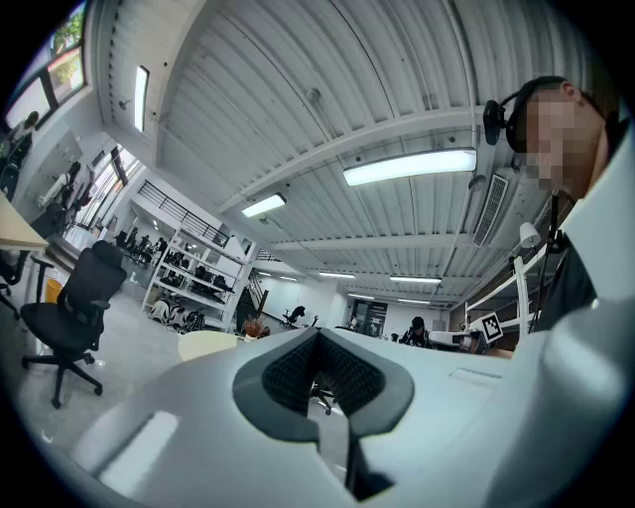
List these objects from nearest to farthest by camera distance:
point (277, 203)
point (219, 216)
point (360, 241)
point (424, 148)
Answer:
point (424, 148) → point (277, 203) → point (360, 241) → point (219, 216)

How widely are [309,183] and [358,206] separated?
2.805 ft

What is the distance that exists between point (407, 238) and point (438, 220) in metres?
0.645

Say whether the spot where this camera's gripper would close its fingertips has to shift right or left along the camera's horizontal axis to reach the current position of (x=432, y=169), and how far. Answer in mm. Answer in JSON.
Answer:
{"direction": "right", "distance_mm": 988}

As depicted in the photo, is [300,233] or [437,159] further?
[300,233]

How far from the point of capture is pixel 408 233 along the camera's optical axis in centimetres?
244.4

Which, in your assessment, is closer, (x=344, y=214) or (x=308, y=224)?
(x=344, y=214)

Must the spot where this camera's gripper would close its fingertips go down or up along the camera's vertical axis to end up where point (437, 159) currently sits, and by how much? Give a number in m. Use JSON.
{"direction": "up", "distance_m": 0.822}

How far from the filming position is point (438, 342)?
253mm

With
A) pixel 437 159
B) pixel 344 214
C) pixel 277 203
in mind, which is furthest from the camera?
pixel 344 214

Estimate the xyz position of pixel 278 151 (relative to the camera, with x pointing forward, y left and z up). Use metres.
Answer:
(1.704, 0.496, 1.331)

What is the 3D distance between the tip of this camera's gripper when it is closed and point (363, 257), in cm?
393.5

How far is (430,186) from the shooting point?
4.848ft

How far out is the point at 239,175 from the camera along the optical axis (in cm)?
227.7

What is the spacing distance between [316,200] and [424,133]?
1775mm

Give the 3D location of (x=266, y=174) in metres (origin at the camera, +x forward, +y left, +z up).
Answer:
(2.124, 0.782, 1.238)

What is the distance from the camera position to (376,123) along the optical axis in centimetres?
109.0

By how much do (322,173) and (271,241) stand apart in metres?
3.319

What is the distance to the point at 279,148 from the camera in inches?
65.23

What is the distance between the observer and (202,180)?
8.455 feet

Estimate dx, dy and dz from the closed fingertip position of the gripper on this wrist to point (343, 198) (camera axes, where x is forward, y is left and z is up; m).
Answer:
(2.096, -0.415, 0.886)

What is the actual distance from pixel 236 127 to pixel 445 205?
295.5 cm

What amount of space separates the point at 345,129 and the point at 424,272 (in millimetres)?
3935

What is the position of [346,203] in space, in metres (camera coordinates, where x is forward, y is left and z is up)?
(2.282, -0.483, 0.780)

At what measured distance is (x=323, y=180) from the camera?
198.4 cm

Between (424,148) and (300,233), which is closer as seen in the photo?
(424,148)

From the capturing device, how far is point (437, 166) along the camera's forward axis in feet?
3.123
